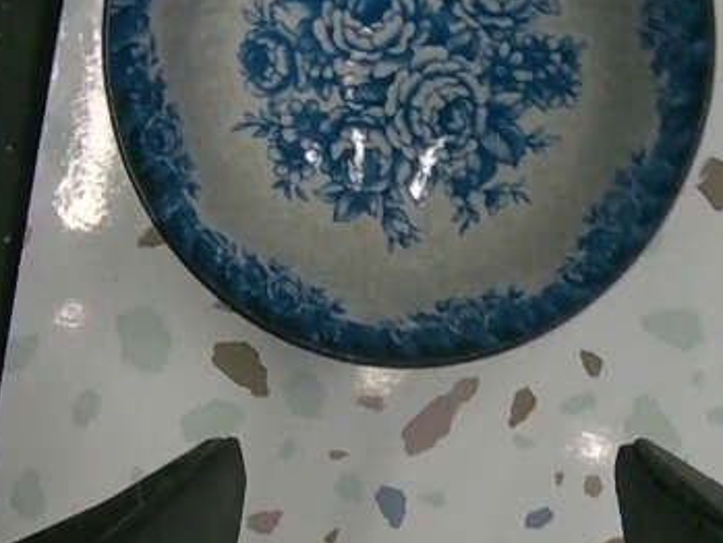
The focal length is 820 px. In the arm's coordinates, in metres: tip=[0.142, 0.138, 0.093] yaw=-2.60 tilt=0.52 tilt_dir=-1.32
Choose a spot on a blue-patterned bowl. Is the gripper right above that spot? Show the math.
Blue-patterned bowl: at (409, 79)
Where the gripper would land: (402, 385)
Error right in the picture ≈ 0.008 m
Error up in the picture ≈ 0.062 m
Picture right, in the arm's axes = (cos(yaw), sin(yaw)) = (cos(-2.60), sin(-2.60)) = (-0.857, -0.516)
Picture up, in the arm's axes = (-sin(yaw), cos(yaw)) = (0.516, -0.857)
Move = error right × picture right + error up × picture up = 0.008 × (-0.857, -0.516) + 0.062 × (0.516, -0.857) = (0.025, -0.057) m
New position = tip + move = (0.142, 0.138) + (0.025, -0.057) = (0.167, 0.081) m
Distance to move = √(0.025² + (-0.057)²) = 0.062 m
Lined up (within 0.02 m)? 0.062 ≥ 0.02, so no
